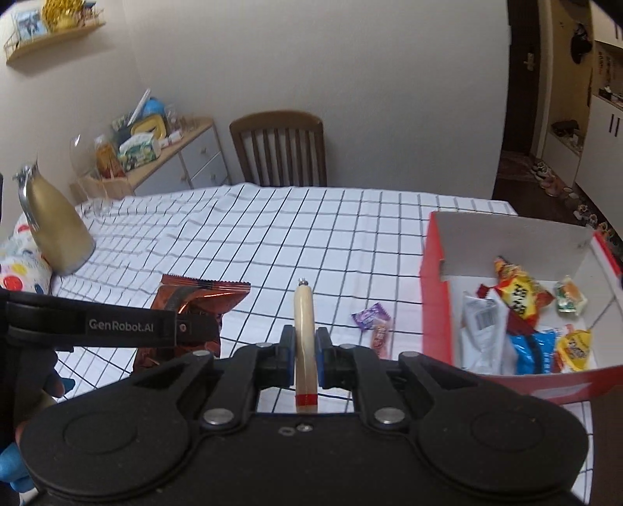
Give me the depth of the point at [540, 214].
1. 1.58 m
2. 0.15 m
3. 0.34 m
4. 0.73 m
1. 1.58 m
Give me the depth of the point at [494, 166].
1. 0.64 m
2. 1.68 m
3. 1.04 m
3. 1.04 m
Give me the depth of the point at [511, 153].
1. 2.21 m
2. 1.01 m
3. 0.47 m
1. 2.21 m
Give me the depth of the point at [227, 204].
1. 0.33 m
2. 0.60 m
2. 0.60 m
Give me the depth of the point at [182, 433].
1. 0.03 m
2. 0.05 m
2. 0.05 m
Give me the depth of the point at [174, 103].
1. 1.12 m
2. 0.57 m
1. 1.12 m
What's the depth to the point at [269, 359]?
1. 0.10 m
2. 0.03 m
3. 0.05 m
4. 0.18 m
1. 0.10 m
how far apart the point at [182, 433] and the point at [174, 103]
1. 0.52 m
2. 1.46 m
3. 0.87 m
2. 1.46 m
